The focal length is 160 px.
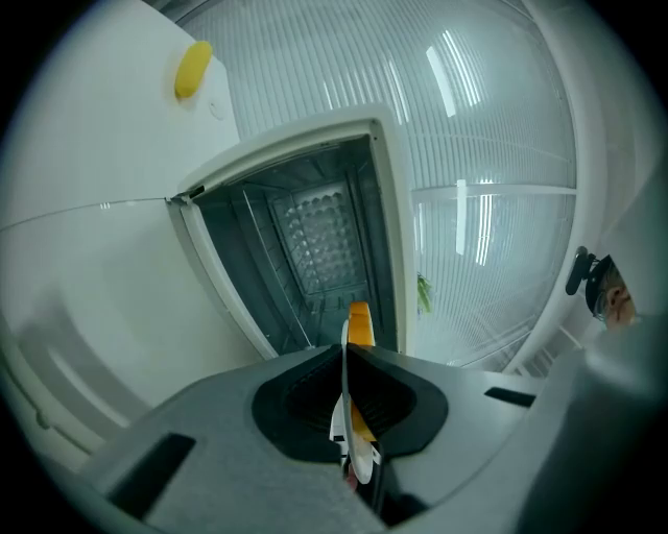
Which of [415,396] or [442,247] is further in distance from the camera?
[442,247]

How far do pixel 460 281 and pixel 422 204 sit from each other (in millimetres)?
341

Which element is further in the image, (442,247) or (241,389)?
(442,247)

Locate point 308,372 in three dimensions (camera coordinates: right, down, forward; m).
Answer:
(-0.014, 0.052, 0.068)

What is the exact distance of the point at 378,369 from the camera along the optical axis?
0.229ft

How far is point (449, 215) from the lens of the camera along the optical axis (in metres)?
0.414

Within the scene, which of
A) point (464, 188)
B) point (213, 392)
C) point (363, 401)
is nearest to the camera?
point (213, 392)

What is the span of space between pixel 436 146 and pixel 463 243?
32.1 cm

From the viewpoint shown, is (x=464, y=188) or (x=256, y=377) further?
(x=464, y=188)

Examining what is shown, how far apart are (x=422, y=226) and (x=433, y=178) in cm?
14.4

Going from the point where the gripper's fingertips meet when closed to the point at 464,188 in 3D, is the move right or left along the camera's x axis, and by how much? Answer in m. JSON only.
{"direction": "right", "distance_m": 0.381}

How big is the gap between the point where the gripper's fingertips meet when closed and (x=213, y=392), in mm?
88

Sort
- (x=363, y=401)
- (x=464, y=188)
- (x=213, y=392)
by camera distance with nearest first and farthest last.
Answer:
(x=213, y=392), (x=363, y=401), (x=464, y=188)

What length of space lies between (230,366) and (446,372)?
26.6 cm

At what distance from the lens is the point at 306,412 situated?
64 mm

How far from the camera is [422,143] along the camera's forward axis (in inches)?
13.07

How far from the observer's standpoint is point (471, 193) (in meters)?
0.378

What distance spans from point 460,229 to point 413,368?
54.3 cm

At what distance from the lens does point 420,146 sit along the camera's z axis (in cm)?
33.7

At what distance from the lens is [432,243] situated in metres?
0.452

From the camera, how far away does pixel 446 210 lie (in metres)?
0.408

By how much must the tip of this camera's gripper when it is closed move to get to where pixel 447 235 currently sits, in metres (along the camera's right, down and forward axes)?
(0.342, -0.156, 0.330)

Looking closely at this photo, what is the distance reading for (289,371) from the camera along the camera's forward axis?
0.067 meters

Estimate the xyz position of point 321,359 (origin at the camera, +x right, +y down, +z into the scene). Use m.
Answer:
(-0.009, 0.053, 0.083)

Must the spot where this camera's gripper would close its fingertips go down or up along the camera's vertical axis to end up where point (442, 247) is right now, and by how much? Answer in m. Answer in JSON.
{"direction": "up", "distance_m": 0.117}

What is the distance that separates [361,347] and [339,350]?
0.049 ft

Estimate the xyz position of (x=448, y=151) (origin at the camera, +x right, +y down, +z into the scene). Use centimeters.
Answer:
(31.6, -33.1, 33.4)
